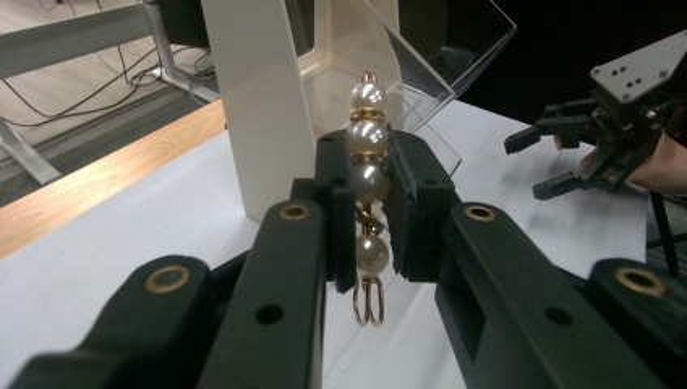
* **the pearls at column 365, row 135 vs the surface at column 629, row 222 nearer camera:** the pearls at column 365, row 135
* **the pearl clip at column 370, row 183 depth estimate:** 11cm
* **far object the surface at column 569, row 227 vs the surface at column 261, row 28:** the surface at column 569, row 227
